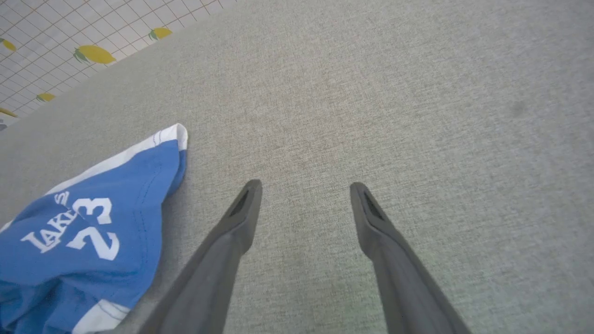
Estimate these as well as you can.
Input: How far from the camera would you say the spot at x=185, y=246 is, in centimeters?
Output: 14.7cm
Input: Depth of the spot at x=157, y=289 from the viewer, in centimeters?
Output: 14.1cm
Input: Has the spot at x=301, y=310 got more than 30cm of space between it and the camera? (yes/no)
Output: No
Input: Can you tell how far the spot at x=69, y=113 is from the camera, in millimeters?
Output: 282mm
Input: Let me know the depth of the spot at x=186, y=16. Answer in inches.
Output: 28.1in
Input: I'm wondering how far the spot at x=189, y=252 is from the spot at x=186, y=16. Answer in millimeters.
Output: 826mm
